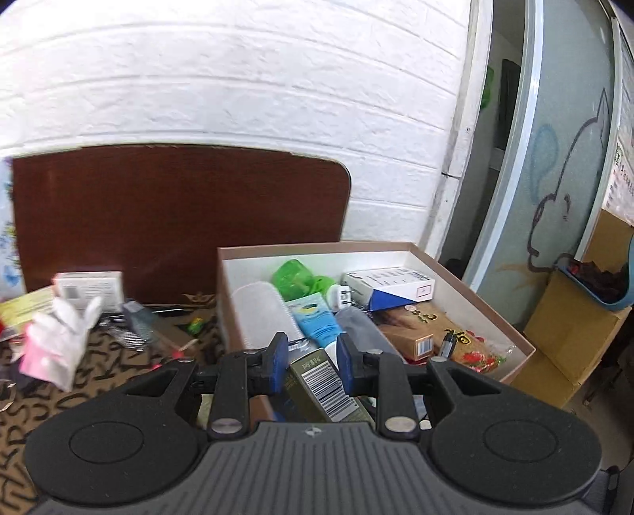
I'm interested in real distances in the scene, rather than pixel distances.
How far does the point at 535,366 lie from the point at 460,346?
2.655ft

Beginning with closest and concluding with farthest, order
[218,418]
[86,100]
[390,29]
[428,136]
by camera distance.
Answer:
[218,418], [86,100], [390,29], [428,136]

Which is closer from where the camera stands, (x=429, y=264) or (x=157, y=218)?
(x=157, y=218)

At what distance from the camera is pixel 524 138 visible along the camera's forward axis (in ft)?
1.457

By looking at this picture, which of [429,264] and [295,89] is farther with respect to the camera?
[429,264]

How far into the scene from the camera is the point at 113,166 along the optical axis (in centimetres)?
27.0

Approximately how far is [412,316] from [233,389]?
0.317 m

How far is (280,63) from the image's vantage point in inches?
12.07

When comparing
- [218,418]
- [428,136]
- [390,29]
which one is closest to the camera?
[218,418]

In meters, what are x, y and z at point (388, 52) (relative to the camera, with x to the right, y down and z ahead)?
(0.110, -0.317, 0.334)

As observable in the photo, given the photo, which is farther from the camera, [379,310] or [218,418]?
[379,310]

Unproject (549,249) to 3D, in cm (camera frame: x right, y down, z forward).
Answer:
(74.9, -6.0, 71.0)

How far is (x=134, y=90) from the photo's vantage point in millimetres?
261

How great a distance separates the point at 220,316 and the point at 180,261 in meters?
0.098

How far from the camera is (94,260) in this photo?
1.018ft

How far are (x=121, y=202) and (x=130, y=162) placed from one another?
0.050m

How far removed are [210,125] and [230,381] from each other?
0.337m

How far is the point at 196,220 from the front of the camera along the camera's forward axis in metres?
0.336

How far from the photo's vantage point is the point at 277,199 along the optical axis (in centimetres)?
35.5

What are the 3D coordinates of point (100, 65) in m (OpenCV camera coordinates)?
(-0.262, -0.251, 0.223)

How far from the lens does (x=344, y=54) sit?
1.058ft

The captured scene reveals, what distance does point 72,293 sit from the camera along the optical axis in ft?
0.985

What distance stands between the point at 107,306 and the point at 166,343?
0.143 m
